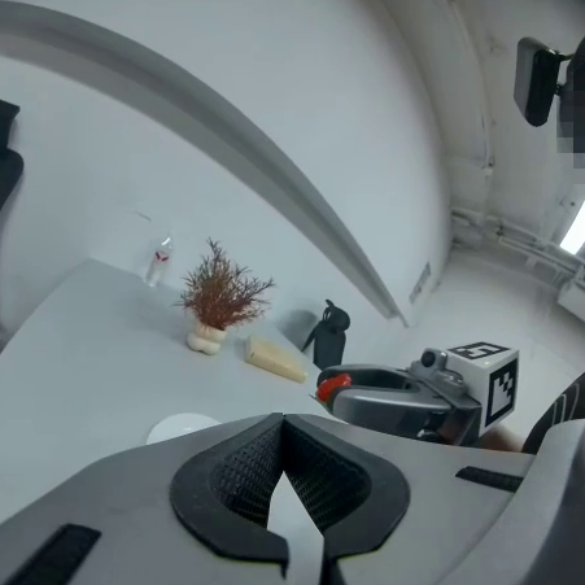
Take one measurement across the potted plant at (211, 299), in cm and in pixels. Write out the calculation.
Actual size ≈ 18.9 cm
Edge pixels: (185, 283), (247, 322)
Apparent size = √((247 - 185)² + (322 - 283)²) = 73 px
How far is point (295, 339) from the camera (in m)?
1.494
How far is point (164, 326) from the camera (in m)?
0.515
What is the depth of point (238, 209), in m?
0.832
